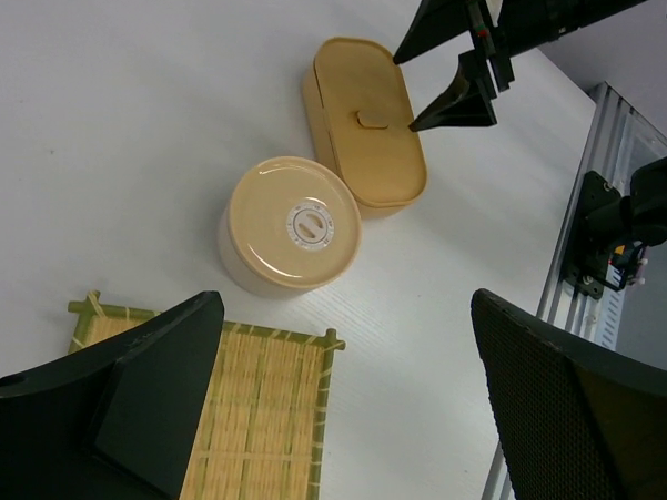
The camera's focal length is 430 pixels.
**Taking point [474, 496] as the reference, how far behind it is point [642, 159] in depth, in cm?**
29.7 centimeters

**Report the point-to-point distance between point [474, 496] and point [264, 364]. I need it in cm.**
25.8 centimeters

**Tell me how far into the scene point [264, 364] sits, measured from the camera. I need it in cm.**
37.9 centimeters

